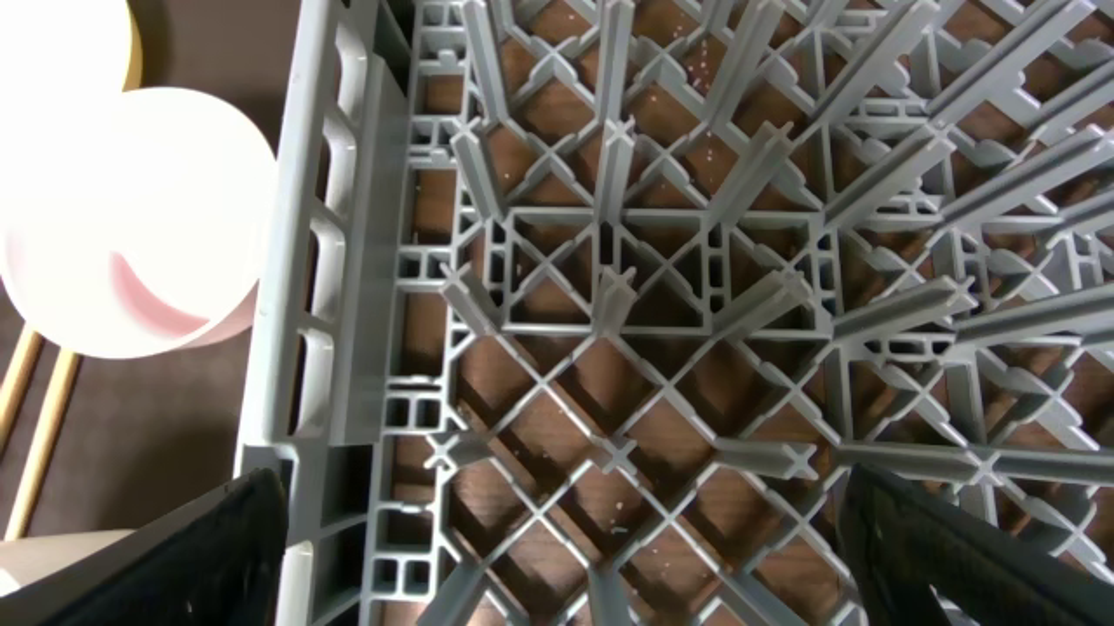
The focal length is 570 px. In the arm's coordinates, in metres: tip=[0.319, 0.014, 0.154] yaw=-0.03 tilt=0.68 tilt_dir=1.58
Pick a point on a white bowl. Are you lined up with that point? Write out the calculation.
White bowl: pixel (148, 226)
Where the gripper would land if lowered vertically: (564, 478)
Error right in the image ≈ -0.205 m
Error up in the image ≈ 0.118 m
Image right, in the arm's axes = (cos(yaw), sin(yaw)) = (cos(-0.03), sin(-0.03)) = (1.000, -0.030)
Image up, in the arm's axes = (-sin(yaw), cos(yaw)) = (0.030, 1.000)
Move = error right · image right + error up · image up = -0.205 · (1.000, -0.030) + 0.118 · (0.030, 1.000) = (-0.201, 0.124) m
Goal = tip + move = (0.319, 0.014) + (-0.201, 0.124) = (0.118, 0.138) m
Distance to move = √((-0.201)² + 0.124²) = 0.236 m
Lined up (within 0.02 m)? 0.236 ≥ 0.02, so no
